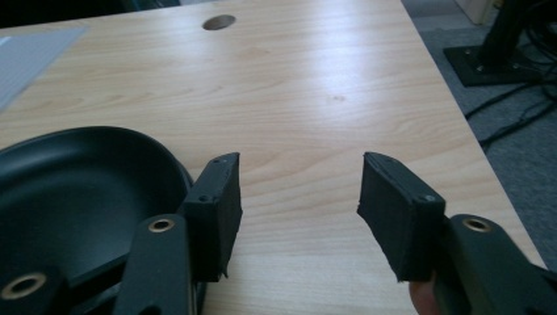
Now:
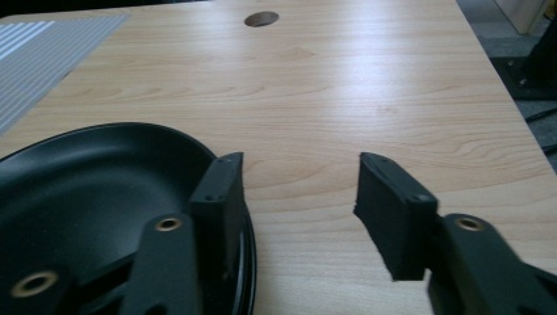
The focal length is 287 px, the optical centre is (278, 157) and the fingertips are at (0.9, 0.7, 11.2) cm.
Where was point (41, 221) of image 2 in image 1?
[0, 228]
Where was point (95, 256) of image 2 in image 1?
[60, 256]
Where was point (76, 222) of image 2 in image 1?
[36, 225]
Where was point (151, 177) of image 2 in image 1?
[112, 178]
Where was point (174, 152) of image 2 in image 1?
[131, 152]
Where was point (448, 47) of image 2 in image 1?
[391, 38]
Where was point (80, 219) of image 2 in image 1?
[42, 223]
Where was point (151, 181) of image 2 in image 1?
[113, 181]
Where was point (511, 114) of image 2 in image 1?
[443, 94]
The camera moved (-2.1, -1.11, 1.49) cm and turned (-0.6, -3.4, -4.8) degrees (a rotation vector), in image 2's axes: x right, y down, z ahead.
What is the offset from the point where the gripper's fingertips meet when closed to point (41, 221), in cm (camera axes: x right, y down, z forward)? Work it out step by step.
In image 1: (0, 228)
Lens distortion: small
With the camera's turn undone = (0, 228) rotated by (0.6, 3.4, 4.8) degrees = (27, 200)
Disparity in y = 200 - 221 = -21 px
Pixels from centre = 200 - 157 = 43 px
Depth = (focal length · move down - pixels from centre · move ahead) / disparity = (287 · (-1.11) - 43 · 1.49) / (-21) = (-318.57 - 64.07) / (-21) = -382.64 / (-21) = 18.2 cm
Right of the camera ≈ -15.2 cm
Down from the camera ≈ 4.1 cm
Offset = (right, down, depth) - fingertips = (-15.2, 4.1, 18.2) - (0.9, 0.7, 11.2) = (-16.1, 3.4, 7.0) cm
Would closing now pinch that exact spot? no
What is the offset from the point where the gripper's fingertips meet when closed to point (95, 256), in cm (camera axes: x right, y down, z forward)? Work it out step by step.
In image 1: (60, 256)
Lens distortion: small
With the camera's turn undone = (60, 256) rotated by (0.6, 3.4, 4.8) degrees = (79, 232)
Disparity in y = 232 - 256 = -24 px
Pixels from centre = 232 - 157 = 75 px
Depth = (focal length · move down - pixels from centre · move ahead) / disparity = (287 · (-1.11) - 75 · 1.49) / (-24) = (-318.57 - 111.75) / (-24) = -430.32 / (-24) = 17.9 cm
Right of the camera ≈ -11.5 cm
Down from the camera ≈ 6.3 cm
Offset = (right, down, depth) - fingertips = (-11.5, 6.3, 17.9) - (0.9, 0.7, 11.2) = (-12.4, 5.6, 6.7) cm
Would closing now pinch that exact spot? no
